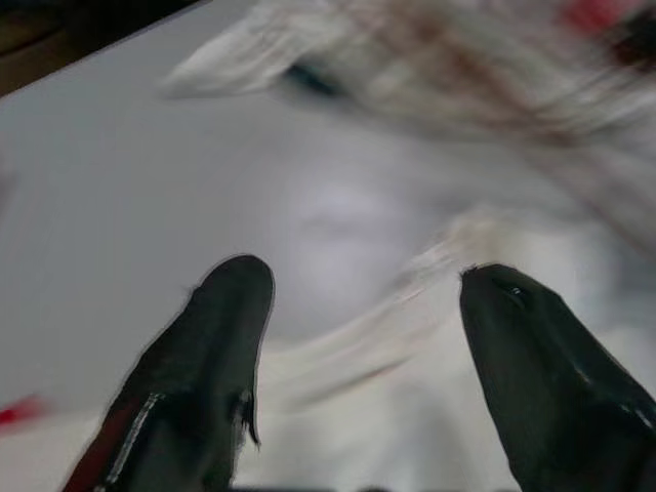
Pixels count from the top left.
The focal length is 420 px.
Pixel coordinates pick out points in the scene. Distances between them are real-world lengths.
1. How far is the point at (435, 219) from the point at (346, 122)? Tell me briefly.
Roughly 14 centimeters.
2. Kindly provide the distance between the point at (406, 431) and the point at (572, 120). Tell me briefly.
It comes to 28 centimeters.
3. If I'm looking through this camera, how far away is the point at (523, 447)? Tell me briefly.
It's 7 centimeters away.
4. Is the point at (608, 369) nearer the camera than the point at (346, 122), or is it the reverse? Tell me briefly.
The nearer one is the point at (608, 369).
5. How far does the camera sit from the point at (572, 120)? Tell me briefly.
Approximately 33 centimeters.
6. Need depth of the point at (435, 219) from the camera. Tell me briefly.
That's 28 centimeters.
